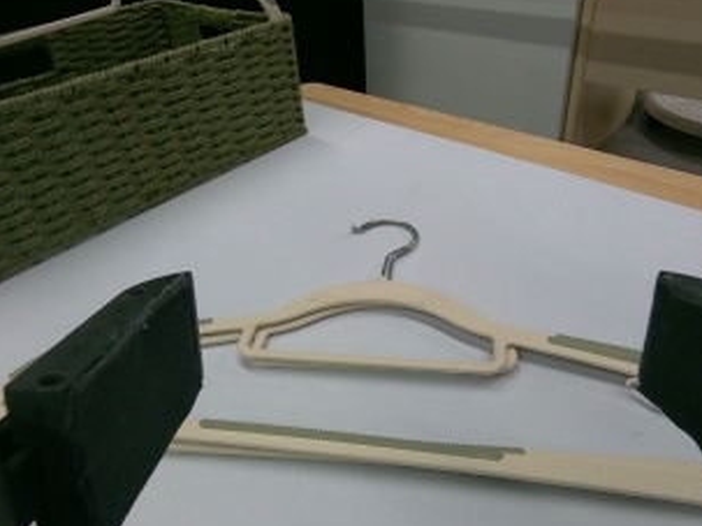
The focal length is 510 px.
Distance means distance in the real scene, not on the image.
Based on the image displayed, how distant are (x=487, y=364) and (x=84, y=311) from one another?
27.2 centimetres

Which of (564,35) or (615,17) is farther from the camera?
(564,35)

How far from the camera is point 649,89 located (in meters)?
1.269

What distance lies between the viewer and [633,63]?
1.267m

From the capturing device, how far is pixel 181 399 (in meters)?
0.086

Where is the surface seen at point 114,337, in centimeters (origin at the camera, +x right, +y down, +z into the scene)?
(-3.2, 1.0, 7.0)

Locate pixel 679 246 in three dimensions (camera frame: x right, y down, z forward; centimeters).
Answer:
(22.9, -1.1, 33.8)

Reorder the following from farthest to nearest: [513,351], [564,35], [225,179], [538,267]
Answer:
[564,35] > [225,179] > [538,267] > [513,351]

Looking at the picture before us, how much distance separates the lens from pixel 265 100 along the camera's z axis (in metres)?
0.501

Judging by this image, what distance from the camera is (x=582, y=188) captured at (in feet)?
1.344

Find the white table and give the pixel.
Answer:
[531, 251]

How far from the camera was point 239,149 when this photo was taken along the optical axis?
19.66 inches

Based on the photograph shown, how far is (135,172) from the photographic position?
17.16 inches

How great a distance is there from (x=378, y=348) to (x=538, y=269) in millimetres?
125

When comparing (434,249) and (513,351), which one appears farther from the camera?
(434,249)

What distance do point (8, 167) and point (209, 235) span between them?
0.145 meters

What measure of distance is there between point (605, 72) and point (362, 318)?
4.384 feet

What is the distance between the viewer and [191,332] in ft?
0.293
